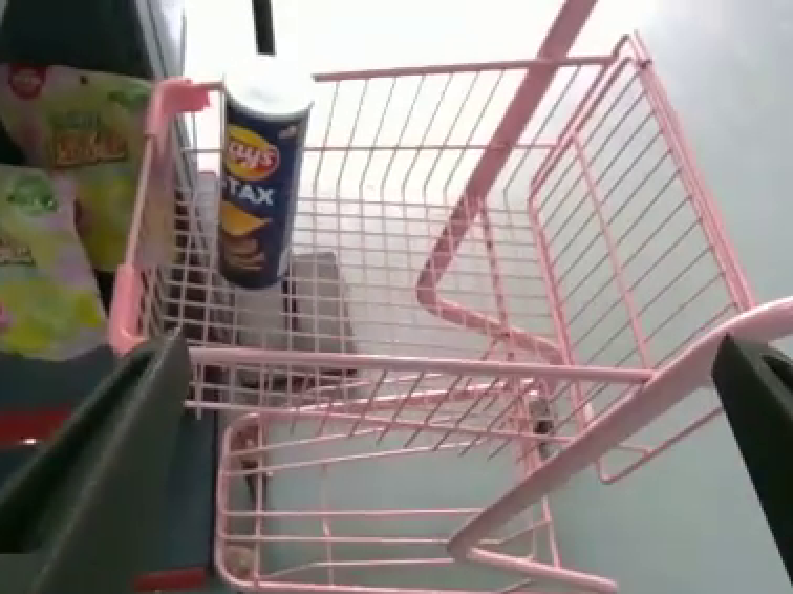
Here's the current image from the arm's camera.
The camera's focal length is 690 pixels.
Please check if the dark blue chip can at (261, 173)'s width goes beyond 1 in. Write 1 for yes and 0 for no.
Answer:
1
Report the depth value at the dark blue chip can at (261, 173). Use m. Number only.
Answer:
0.543
